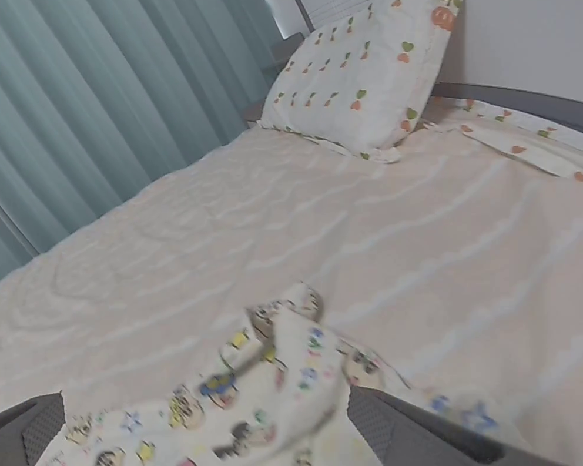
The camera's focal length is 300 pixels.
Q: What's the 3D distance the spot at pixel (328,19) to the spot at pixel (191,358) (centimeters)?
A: 106.7 cm
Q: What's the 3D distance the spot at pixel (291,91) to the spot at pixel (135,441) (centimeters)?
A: 90.2 cm
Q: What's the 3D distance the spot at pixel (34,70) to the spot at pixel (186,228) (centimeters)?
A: 121.5 cm
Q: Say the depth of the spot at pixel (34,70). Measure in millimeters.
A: 951 mm
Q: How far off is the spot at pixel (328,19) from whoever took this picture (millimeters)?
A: 916 mm
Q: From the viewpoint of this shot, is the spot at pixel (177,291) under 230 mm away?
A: no
